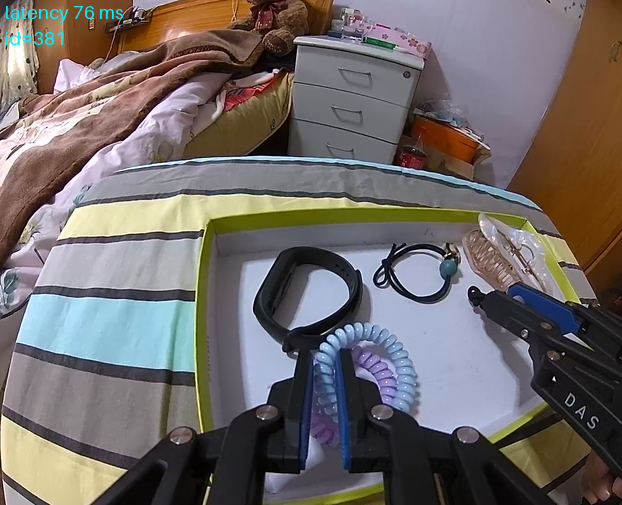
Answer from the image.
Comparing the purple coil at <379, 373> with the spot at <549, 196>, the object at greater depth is the spot at <549, 196>.
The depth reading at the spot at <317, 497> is 2.8 in.
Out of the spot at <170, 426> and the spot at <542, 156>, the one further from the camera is the spot at <542, 156>.
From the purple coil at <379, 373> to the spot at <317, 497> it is 2.8 in.
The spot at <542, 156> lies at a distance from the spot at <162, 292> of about 52.7 in.
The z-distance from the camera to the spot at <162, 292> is 6.2 in.
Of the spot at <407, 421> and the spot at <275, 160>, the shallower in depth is the spot at <407, 421>.
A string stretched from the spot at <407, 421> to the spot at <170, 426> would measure 4.5 in.
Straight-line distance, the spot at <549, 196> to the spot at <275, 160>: 40.3 in.
